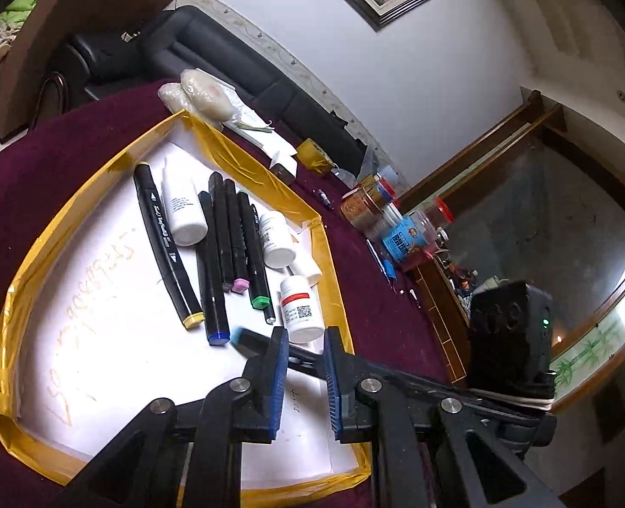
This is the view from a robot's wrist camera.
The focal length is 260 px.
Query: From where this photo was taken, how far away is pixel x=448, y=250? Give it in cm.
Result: The distance between the lens and pixel x=448, y=250 is 162.8 cm.
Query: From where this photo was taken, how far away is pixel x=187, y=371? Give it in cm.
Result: The distance between the lens and pixel x=187, y=371 is 13.2 cm.
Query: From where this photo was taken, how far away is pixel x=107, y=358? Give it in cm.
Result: The distance between the lens and pixel x=107, y=358 is 9.7 cm.
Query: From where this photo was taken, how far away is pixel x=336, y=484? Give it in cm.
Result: The distance between the lens and pixel x=336, y=484 is 11.4 cm.
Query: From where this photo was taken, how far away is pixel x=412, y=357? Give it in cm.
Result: The distance between the lens and pixel x=412, y=357 is 45.7 cm.
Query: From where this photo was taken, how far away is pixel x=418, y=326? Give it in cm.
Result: The distance between the lens and pixel x=418, y=326 is 62.8 cm.
